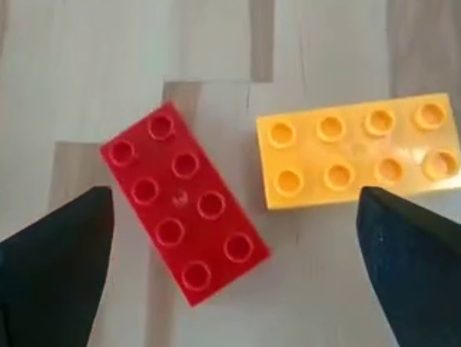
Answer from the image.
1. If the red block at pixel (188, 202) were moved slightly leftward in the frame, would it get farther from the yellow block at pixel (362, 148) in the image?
yes
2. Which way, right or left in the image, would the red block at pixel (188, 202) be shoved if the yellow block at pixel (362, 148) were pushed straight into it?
left
